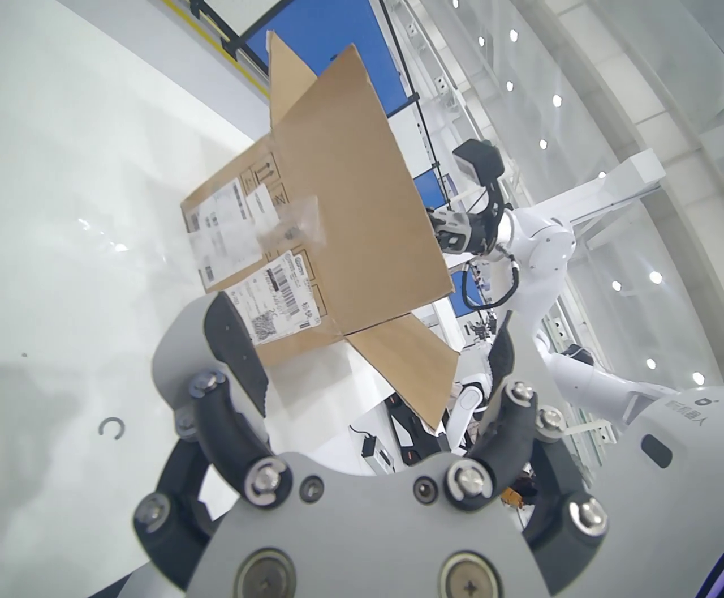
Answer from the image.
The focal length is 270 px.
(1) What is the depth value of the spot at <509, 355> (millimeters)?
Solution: I'd say 96 millimeters.
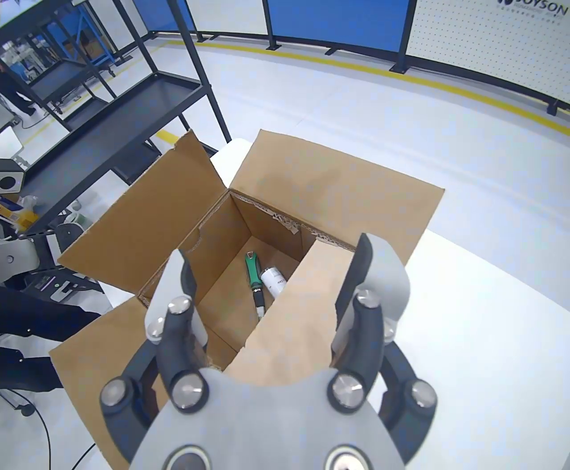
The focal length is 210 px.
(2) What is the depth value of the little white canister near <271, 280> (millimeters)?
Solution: I'd say 421 millimeters.
